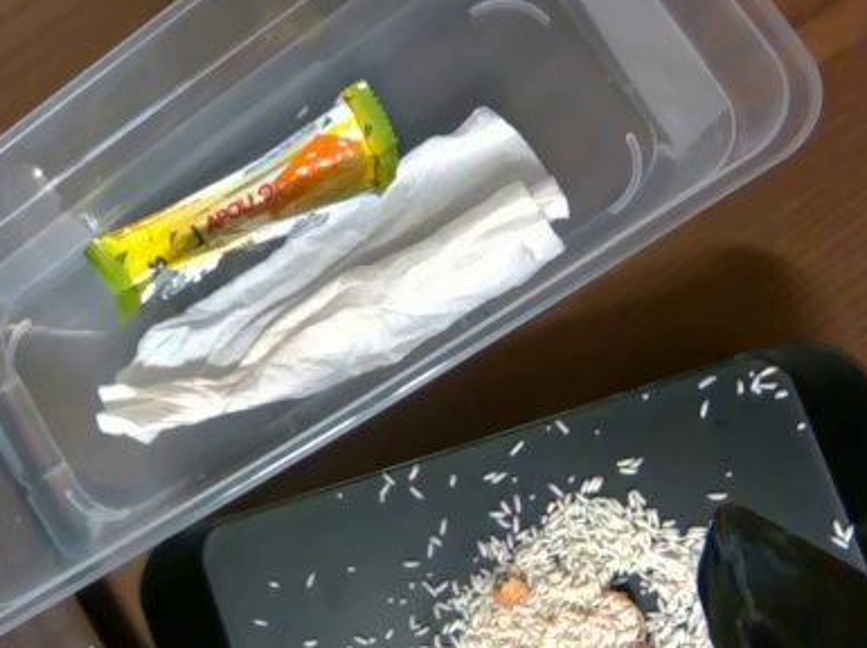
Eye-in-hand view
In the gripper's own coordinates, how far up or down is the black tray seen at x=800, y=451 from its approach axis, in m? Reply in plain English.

For the arm to point straight at the black tray seen at x=800, y=451, its up/down shift in the gripper's frame is 0.091 m down.

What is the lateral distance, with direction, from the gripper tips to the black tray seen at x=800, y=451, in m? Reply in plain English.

The left-right offset of the black tray seen at x=800, y=451 with respect to the end effector is 0.173 m right.

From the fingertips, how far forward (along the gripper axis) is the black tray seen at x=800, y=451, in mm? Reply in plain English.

The along-axis distance from the fingertips to the black tray seen at x=800, y=451 works out to 150 mm.

